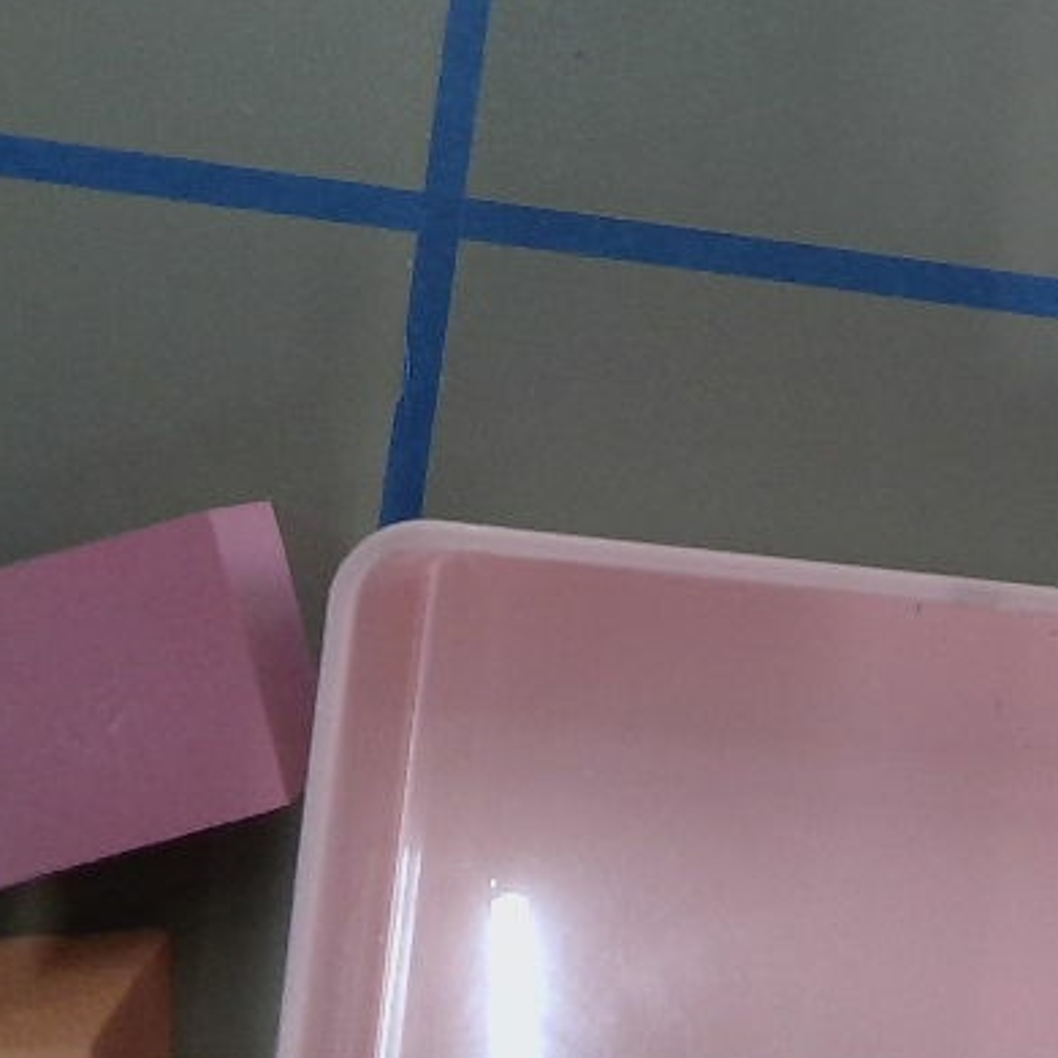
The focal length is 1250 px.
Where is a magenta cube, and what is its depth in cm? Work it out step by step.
Pixel: (123, 682)
Endpoints: (88, 546), (168, 839)
Size in pixels = √((168 − 88)² + (839 − 546)²) = 304 px
True size ≈ 5.9 cm
Depth = focal length × true size / size in pixels = 1250 × 5.9 / 304 = 24.3 cm
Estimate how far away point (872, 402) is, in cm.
31.1
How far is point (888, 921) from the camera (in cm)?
30.8
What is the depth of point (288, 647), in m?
0.279
